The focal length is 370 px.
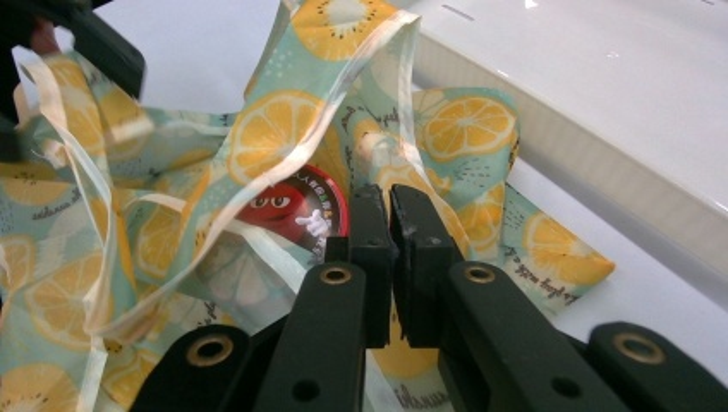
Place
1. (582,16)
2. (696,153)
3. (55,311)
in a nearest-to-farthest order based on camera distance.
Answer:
(55,311) → (696,153) → (582,16)

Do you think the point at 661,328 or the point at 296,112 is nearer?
the point at 296,112

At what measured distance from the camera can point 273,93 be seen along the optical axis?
0.446 ft

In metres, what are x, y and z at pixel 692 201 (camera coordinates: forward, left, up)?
(0.166, -0.149, 0.002)

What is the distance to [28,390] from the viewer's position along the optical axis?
0.509ft

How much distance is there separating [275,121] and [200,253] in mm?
52

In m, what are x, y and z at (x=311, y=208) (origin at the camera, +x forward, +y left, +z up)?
(0.145, 0.020, -0.001)

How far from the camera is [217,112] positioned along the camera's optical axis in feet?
0.978

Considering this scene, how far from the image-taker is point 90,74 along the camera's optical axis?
0.565 feet

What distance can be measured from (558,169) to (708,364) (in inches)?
4.49

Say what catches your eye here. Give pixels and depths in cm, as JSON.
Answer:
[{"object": "bag", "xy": [284, 129], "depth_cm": 13.1}]

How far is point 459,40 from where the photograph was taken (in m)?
0.294

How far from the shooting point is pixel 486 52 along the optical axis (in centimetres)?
28.2

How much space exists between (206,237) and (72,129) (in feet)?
0.275

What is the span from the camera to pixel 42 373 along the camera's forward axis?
0.512ft

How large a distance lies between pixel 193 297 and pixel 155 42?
0.336m

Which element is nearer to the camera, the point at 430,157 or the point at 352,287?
the point at 352,287

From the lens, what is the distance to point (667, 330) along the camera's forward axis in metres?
0.171
